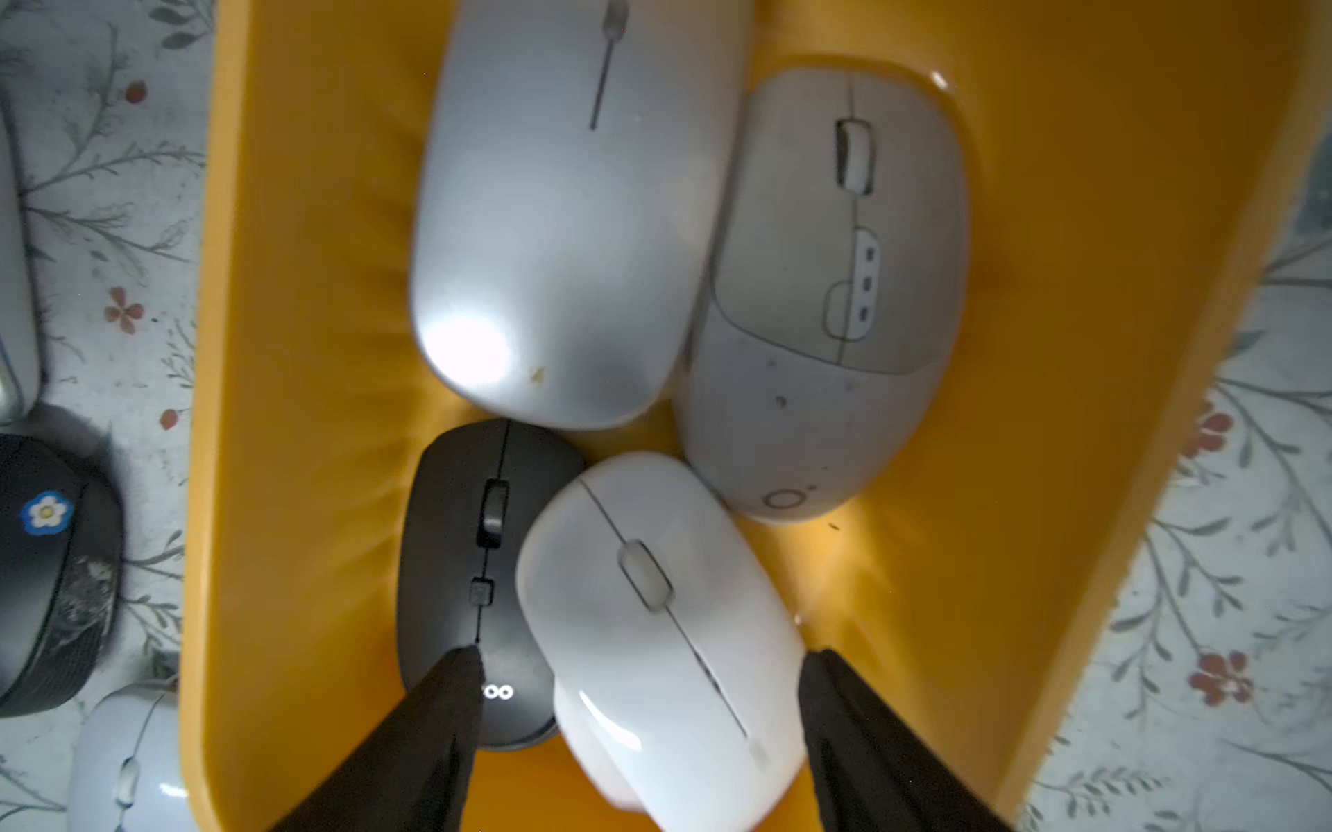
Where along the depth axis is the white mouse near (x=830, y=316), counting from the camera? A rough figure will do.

0.10 m

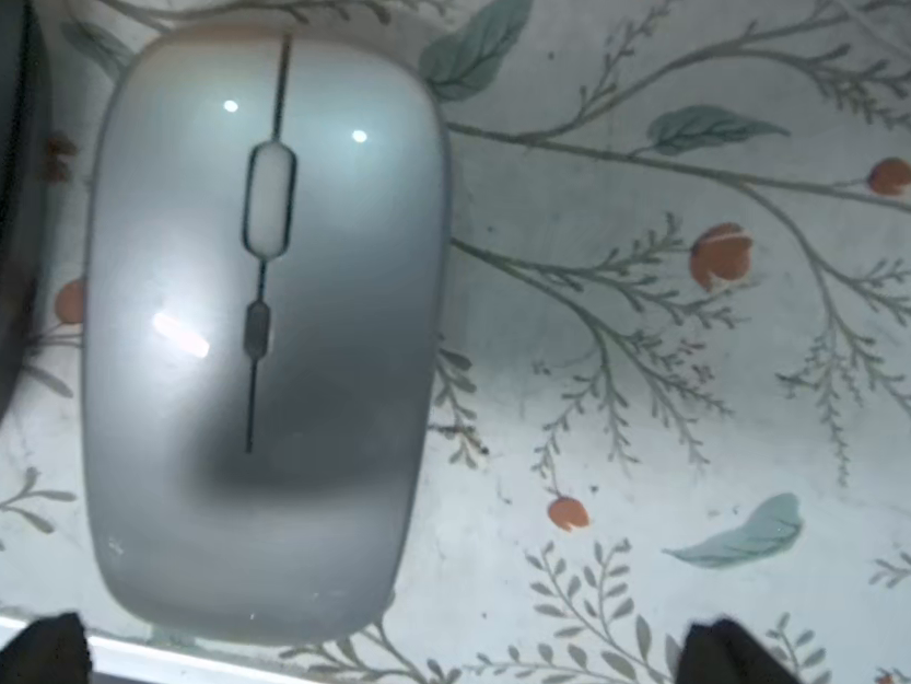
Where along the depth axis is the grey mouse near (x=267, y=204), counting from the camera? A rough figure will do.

0.11 m

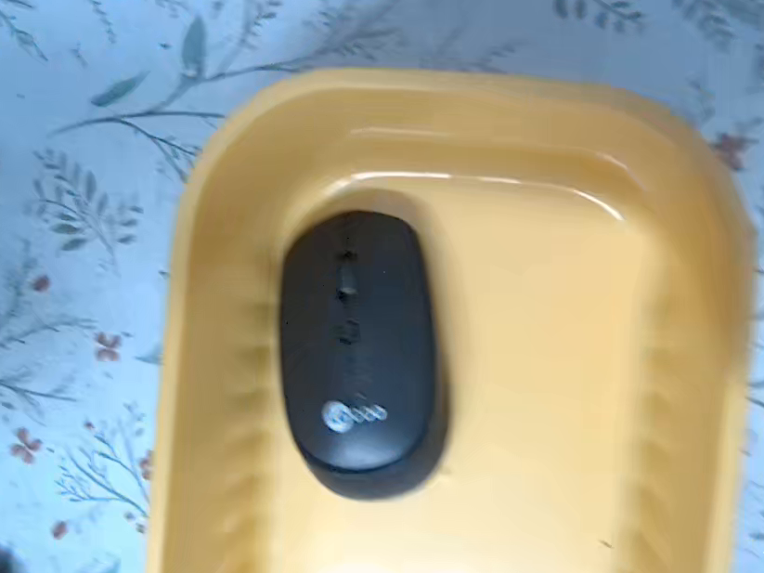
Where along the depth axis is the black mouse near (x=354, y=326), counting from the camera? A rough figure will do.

0.22 m

